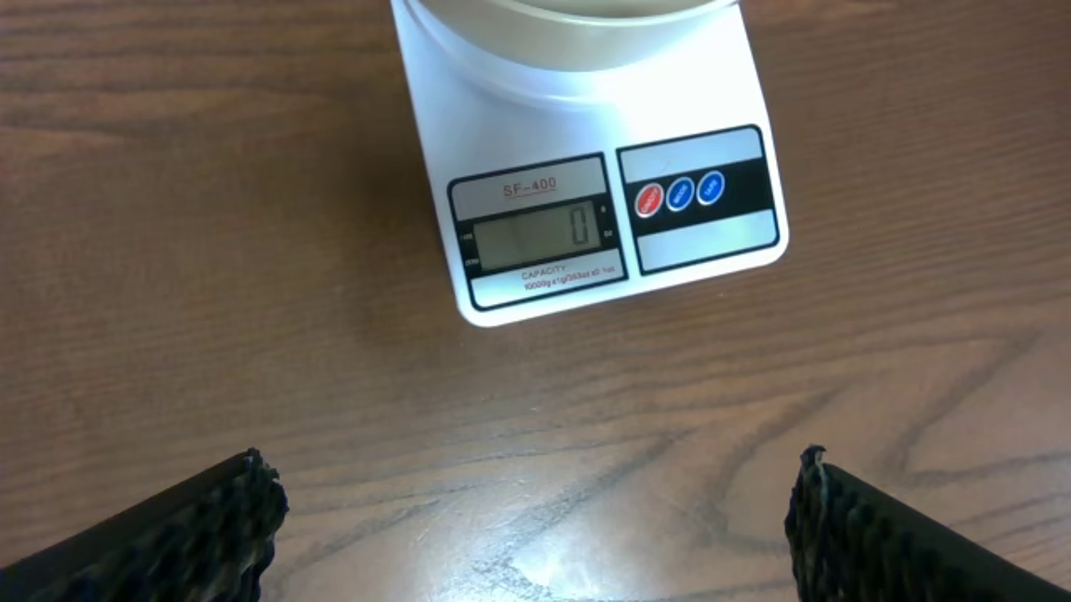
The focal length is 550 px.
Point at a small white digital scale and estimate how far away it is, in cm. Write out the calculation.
Position in the image: (604, 176)
Opposite edges: (428, 166), (761, 94)
Size in the image = sqrt((761 - 428)**2 + (166 - 94)**2) = 341 px
Actual size ~ 14.9 cm
Distance from the camera = focal length * actual size / size in the image = 550 * 14.9 / 341 = 24.0 cm
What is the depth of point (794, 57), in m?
0.27
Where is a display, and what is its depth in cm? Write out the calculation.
Position in the image: (553, 233)
Opposite edges: (477, 247), (596, 224)
Size in the image = sqrt((596 - 477)**2 + (247 - 224)**2) = 121 px
Actual size ~ 5.1 cm
Distance from the camera = focal length * actual size / size in the image = 550 * 5.1 / 121 = 23.2 cm
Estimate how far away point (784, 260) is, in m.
0.26
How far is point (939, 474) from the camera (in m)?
0.26
